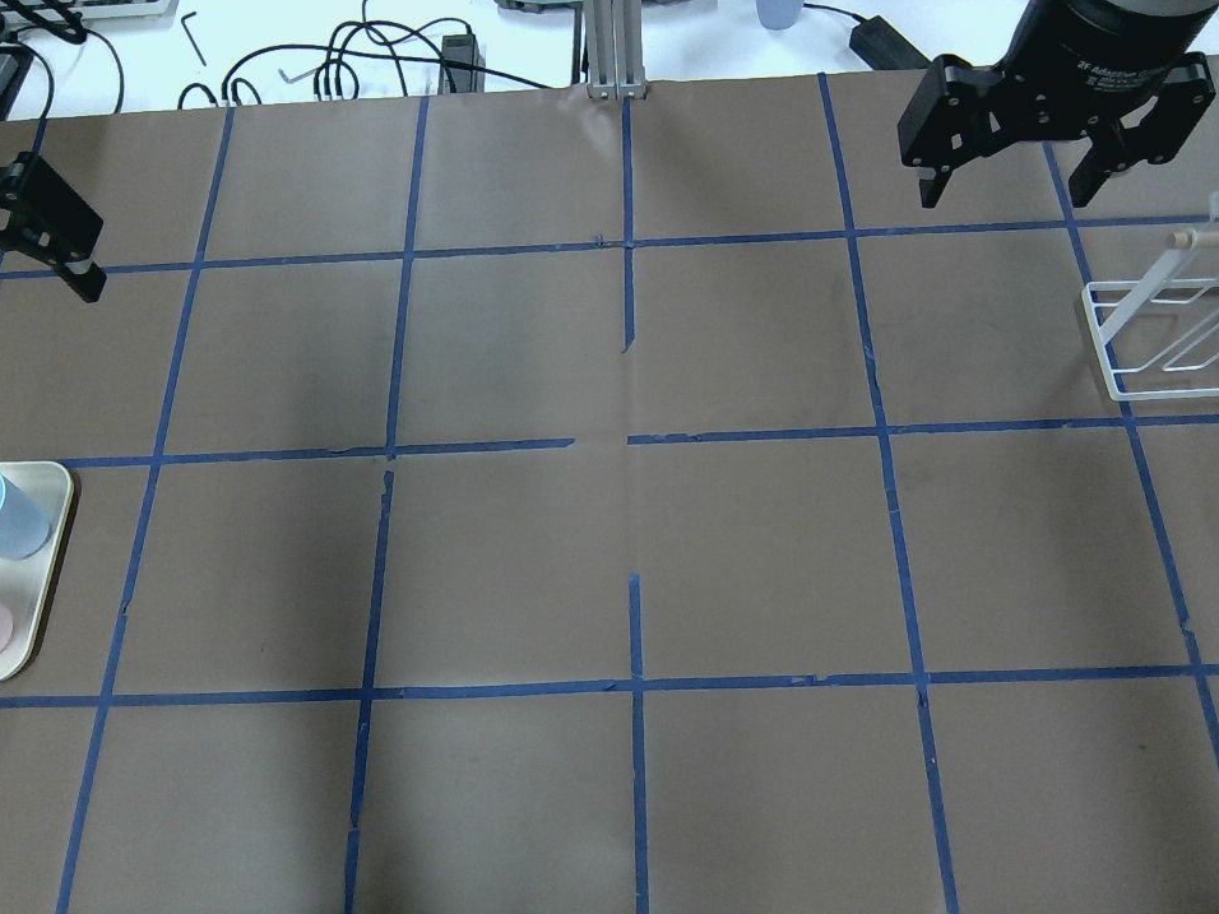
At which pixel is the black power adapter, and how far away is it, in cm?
(875, 41), 116.3 cm
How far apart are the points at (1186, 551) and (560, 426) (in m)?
0.59
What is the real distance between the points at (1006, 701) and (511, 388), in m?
0.54
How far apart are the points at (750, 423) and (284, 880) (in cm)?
58.1
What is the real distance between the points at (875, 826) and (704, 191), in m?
0.67
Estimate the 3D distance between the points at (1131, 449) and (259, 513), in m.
0.85
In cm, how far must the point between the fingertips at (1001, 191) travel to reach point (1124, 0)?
18.3
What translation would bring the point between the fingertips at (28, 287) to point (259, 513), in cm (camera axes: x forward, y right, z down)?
31.2, 2.2, 16.3
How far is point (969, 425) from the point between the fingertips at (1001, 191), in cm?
35.8
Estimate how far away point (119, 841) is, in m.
0.76
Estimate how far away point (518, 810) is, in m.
0.75
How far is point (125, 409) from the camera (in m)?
0.93
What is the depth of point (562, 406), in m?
0.91
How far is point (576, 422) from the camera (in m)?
0.90
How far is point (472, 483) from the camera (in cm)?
87.2
